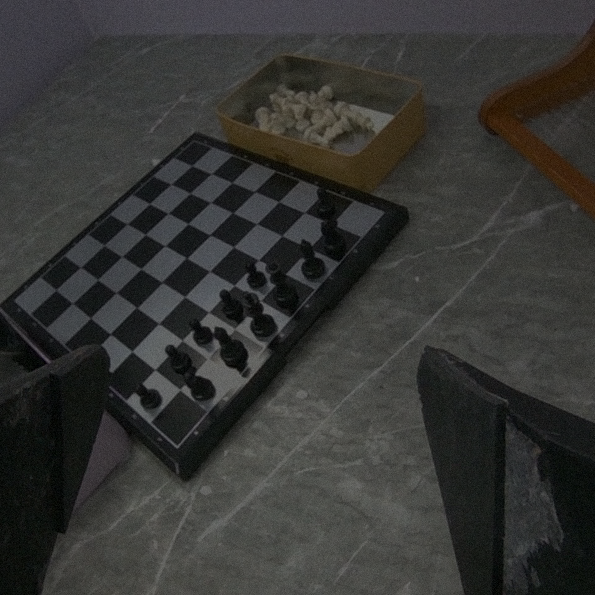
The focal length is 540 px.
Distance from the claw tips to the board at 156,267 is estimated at 36.4 cm.
